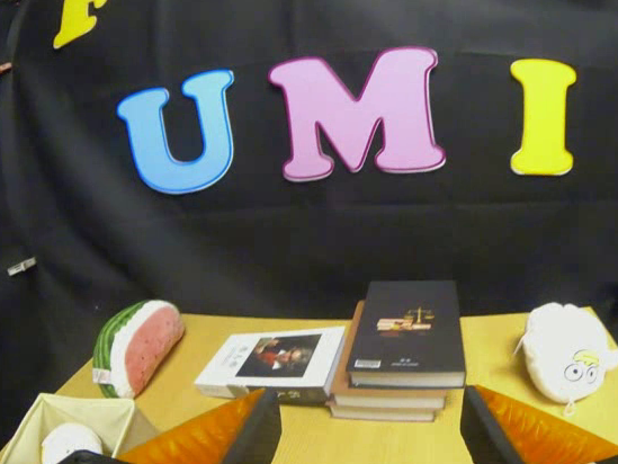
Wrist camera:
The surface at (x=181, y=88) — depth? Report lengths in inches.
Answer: 32 in
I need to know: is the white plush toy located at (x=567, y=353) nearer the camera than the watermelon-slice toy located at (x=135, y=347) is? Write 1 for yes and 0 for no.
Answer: 1
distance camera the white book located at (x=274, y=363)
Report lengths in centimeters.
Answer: 61 cm
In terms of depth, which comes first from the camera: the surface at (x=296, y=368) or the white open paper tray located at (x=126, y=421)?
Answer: the white open paper tray located at (x=126, y=421)
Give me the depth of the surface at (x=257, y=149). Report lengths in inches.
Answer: 33 in
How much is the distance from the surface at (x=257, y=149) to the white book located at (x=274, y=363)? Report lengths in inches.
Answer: 21 in
